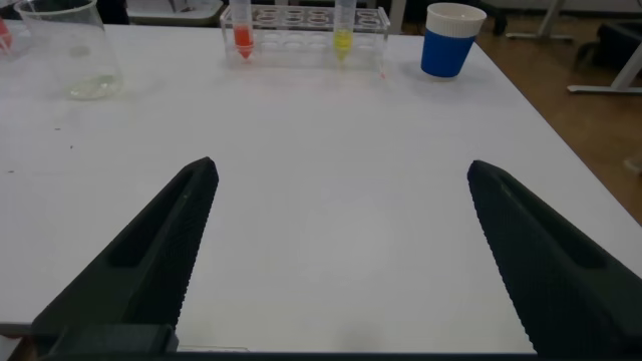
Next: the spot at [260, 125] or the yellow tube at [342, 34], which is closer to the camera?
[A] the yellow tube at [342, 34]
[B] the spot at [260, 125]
B

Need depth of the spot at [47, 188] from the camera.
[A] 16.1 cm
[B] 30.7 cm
B

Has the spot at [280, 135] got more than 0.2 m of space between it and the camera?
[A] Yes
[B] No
A

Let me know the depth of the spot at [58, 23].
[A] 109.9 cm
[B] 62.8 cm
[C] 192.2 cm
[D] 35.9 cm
D

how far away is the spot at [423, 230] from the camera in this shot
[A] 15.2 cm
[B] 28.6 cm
B

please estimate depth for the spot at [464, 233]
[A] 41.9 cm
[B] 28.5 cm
B

